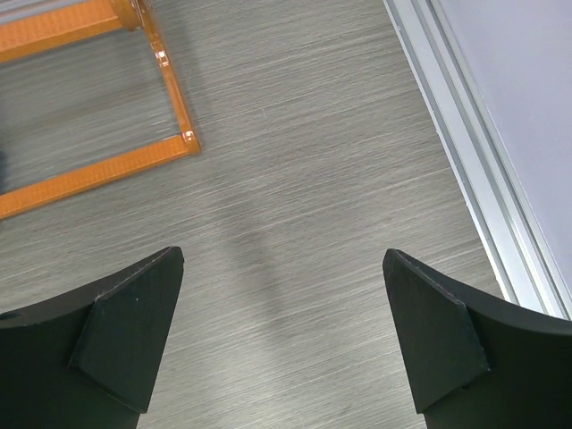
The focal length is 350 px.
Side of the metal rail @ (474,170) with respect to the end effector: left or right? right
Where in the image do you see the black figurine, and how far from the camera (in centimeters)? no black figurine visible
